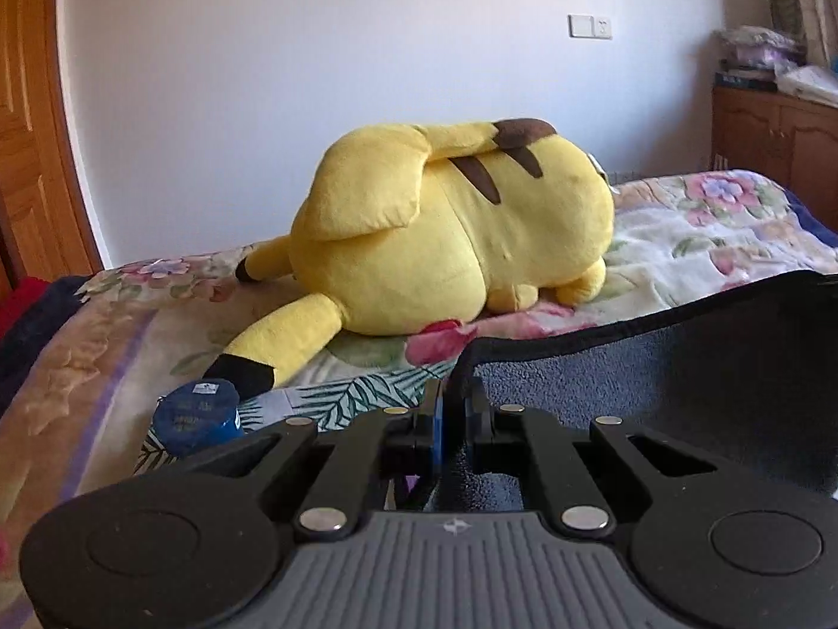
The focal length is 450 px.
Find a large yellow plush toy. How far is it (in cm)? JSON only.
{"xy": [453, 231], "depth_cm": 45.5}
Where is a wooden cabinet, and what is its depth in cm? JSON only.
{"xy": [811, 159], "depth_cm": 105.9}
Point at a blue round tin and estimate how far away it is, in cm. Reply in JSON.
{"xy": [197, 416], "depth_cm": 24.8}
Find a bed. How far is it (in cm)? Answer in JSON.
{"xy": [722, 243], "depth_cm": 62.1}
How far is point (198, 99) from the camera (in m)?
1.168
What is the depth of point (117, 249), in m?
1.309
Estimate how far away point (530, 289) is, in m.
0.500
